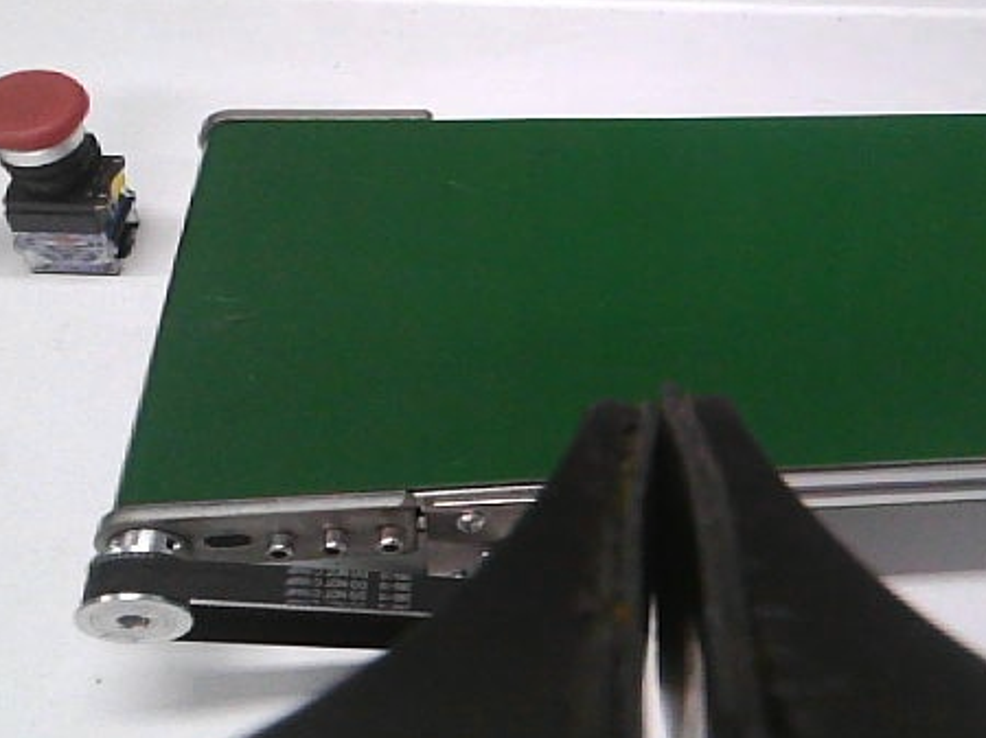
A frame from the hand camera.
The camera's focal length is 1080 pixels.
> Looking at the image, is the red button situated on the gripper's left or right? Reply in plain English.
To grasp the red button, the jaws have to slide left.
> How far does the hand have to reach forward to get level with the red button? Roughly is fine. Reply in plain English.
The red button lies ahead of the gripper tips, along the gripper axis, by 270 millimeters.
